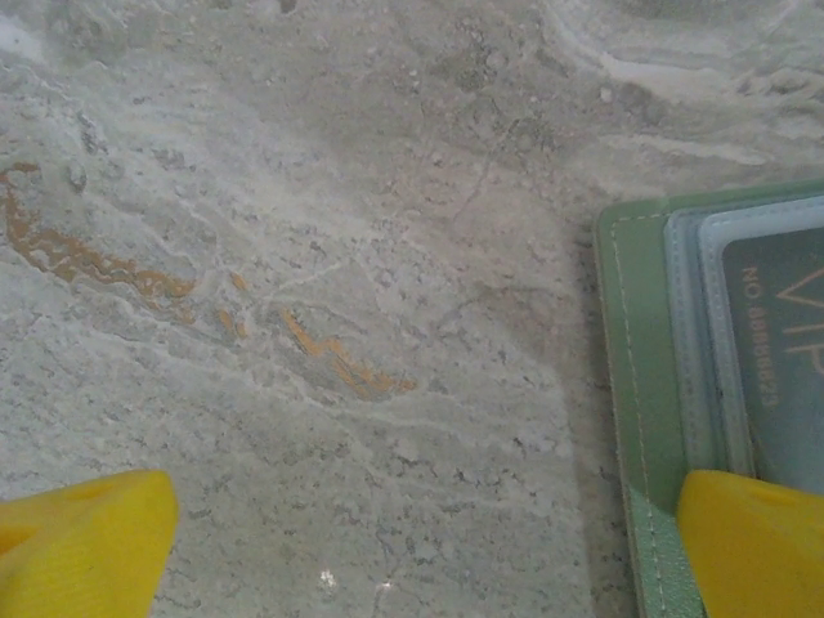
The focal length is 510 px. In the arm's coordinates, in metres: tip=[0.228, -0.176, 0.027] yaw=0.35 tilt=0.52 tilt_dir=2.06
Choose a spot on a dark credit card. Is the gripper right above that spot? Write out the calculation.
Dark credit card: pixel (774, 273)
Where the gripper would land: (430, 480)
Error right in the picture ≈ 0.062 m
Error up in the picture ≈ 0.041 m
Picture right, in the arm's axes = (cos(yaw), sin(yaw)) = (cos(0.35), sin(0.35)) = (0.939, 0.343)
Picture up, in the arm's axes = (-sin(yaw), cos(yaw)) = (-0.343, 0.939)
Move = error right × picture right + error up × picture up = 0.062 × (0.939, 0.343) + 0.041 × (-0.343, 0.939) = (0.044, 0.060) m
Goal = tip + move = (0.228, -0.176) + (0.044, 0.060) = (0.272, -0.116) m
Distance to move = √(0.044² + 0.060²) = 0.074 m
Lined up (within 0.02 m)? 0.074 ≥ 0.02, so no
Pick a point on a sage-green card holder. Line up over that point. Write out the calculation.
Sage-green card holder: pixel (659, 250)
Where the gripper would land: (430, 480)
Error right in the picture ≈ 0.043 m
Error up in the picture ≈ 0.046 m
Picture right, in the arm's axes = (cos(yaw), sin(yaw)) = (cos(0.35), sin(0.35)) = (0.939, 0.343)
Picture up, in the arm's axes = (-sin(yaw), cos(yaw)) = (-0.343, 0.939)
Move = error right × picture right + error up × picture up = 0.043 × (0.939, 0.343) + 0.046 × (-0.343, 0.939) = (0.025, 0.058) m
Goal = tip + move = (0.228, -0.176) + (0.025, 0.058) = (0.253, -0.118) m
Distance to move = √(0.025² + 0.058²) = 0.063 m
Lined up before moving (within 0.02 m)? 0.063 ≥ 0.02, so no
